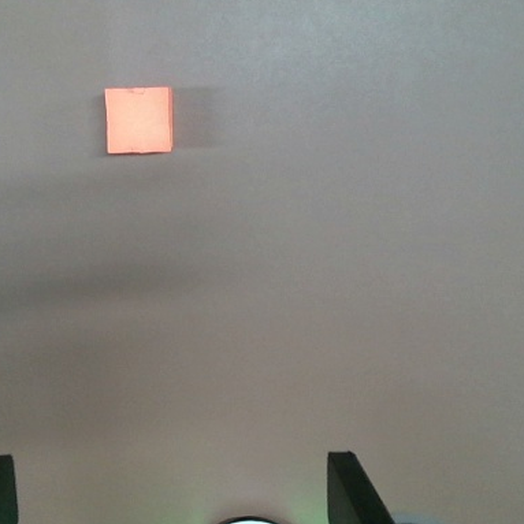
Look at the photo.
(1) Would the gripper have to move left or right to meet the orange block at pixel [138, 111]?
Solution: Left
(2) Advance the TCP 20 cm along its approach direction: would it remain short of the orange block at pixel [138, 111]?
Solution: Yes
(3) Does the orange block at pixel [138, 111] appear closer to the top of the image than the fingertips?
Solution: Yes
